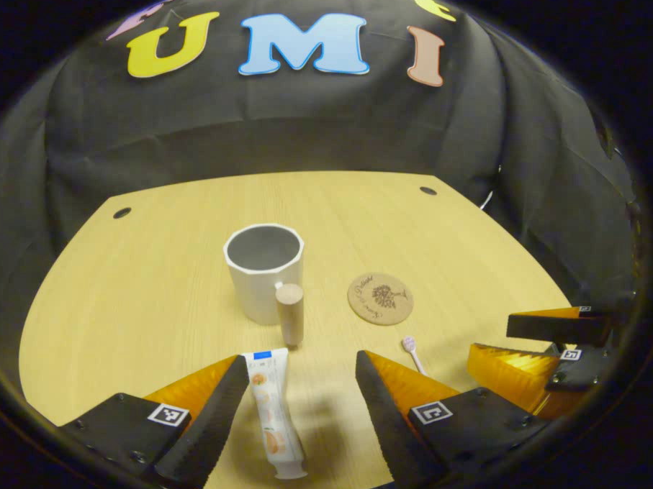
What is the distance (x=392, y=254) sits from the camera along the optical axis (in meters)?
0.390

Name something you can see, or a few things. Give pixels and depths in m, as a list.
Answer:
- toothpaste tube (276,413): 0.156 m
- wooden desktop (145,307): 0.238 m
- cup (263,272): 0.194 m

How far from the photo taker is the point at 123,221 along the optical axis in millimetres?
402

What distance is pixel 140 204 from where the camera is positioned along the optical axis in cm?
47.3

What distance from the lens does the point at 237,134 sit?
590 millimetres

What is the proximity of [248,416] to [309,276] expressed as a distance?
229 mm

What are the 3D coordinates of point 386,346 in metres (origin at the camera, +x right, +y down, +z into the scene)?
(0.075, 0.138, 0.247)

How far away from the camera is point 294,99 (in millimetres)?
548

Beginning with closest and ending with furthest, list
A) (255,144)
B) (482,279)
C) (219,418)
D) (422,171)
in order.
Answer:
(219,418)
(482,279)
(255,144)
(422,171)

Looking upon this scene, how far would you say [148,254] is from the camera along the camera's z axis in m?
0.322

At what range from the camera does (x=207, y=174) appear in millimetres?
654

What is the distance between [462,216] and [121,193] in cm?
114.5

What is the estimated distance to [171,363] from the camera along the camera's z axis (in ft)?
0.610

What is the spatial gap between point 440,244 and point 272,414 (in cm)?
43.4

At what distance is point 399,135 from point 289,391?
32.63 inches

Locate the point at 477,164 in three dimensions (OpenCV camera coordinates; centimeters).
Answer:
(64.6, -38.8, 76.3)

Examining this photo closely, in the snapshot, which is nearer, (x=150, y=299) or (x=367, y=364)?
(x=367, y=364)

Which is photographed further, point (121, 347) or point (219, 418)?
point (121, 347)
